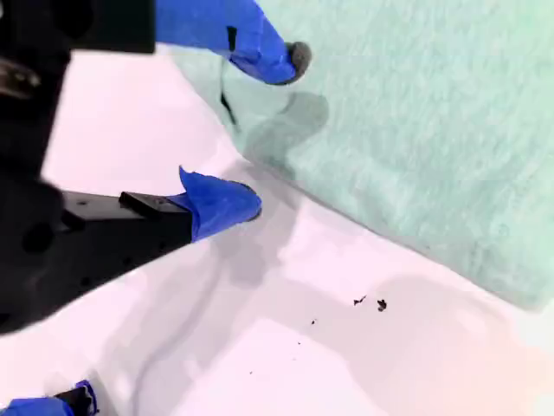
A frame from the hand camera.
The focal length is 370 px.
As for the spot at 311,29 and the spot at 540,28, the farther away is the spot at 311,29.
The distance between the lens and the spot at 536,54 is 128 millimetres.
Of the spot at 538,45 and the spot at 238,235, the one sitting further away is the spot at 238,235.
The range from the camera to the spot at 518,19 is 131 millimetres.
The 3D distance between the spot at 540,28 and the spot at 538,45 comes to 6 millimetres.
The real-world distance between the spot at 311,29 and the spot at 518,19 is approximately 79 millimetres.
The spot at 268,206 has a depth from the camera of 160 millimetres.
